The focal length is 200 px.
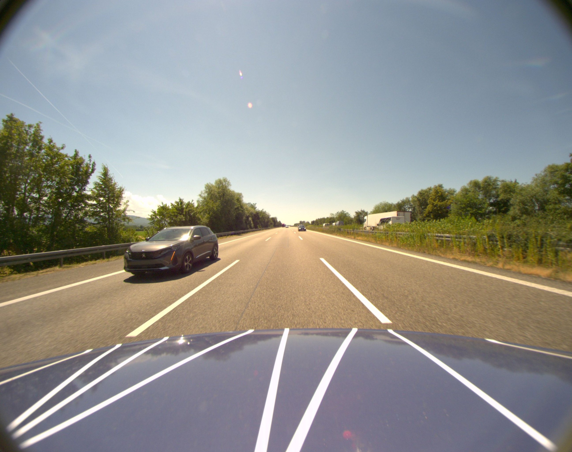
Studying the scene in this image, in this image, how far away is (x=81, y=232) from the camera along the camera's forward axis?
1262 cm

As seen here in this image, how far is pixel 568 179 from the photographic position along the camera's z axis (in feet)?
71.0

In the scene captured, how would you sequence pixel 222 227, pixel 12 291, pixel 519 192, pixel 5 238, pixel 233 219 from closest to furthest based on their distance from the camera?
pixel 12 291 < pixel 5 238 < pixel 519 192 < pixel 222 227 < pixel 233 219

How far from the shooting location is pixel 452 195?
4094 centimetres

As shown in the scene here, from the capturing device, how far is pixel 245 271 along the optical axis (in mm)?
7390

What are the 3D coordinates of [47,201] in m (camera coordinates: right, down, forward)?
(-13.12, -1.45, 10.98)

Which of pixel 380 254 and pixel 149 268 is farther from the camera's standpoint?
pixel 380 254

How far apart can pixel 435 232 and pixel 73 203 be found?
2154cm

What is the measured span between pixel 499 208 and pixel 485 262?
35.3 m

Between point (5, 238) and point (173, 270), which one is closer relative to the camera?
point (173, 270)

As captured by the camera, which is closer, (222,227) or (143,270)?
(143,270)

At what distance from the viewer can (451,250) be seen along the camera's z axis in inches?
381

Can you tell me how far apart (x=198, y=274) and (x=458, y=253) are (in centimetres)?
1091

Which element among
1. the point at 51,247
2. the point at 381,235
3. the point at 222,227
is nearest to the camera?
the point at 51,247

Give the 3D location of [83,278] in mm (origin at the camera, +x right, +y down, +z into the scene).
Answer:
(-7294, 1800, 7210)

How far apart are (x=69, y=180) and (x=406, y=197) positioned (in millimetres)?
59109

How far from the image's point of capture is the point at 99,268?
8.89m

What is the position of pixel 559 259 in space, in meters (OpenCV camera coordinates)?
(7.43, 0.85, 5.48)

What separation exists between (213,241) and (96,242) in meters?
10.4

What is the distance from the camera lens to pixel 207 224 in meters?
33.5

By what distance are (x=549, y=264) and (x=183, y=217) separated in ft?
99.1

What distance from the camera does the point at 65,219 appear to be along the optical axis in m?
12.1

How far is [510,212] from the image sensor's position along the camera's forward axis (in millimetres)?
27591
